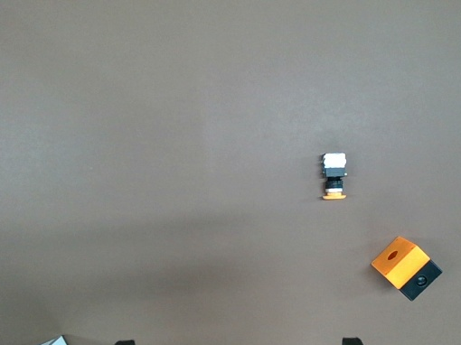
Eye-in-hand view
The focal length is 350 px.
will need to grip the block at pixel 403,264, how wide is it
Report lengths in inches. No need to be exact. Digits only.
4
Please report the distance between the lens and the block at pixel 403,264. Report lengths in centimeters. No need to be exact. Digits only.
56
